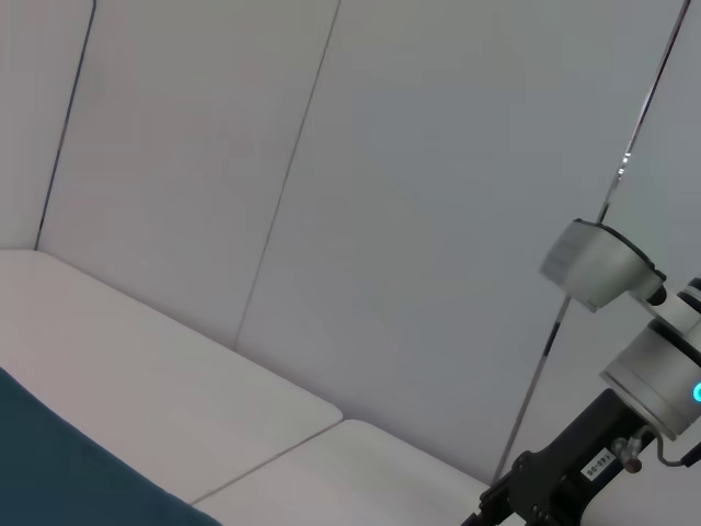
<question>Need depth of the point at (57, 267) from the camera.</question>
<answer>The camera is 1013 millimetres from the point at (57, 267).</answer>
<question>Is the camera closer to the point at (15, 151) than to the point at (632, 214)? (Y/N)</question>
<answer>N</answer>
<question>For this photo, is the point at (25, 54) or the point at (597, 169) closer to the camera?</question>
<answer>The nearer one is the point at (597, 169).</answer>
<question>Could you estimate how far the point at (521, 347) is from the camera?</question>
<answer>Approximately 772 millimetres.</answer>
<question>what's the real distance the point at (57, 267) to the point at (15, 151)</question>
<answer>The distance is about 178 millimetres.</answer>
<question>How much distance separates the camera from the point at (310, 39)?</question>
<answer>It's about 861 millimetres away.</answer>
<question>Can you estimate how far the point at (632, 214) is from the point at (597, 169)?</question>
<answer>approx 61 millimetres</answer>
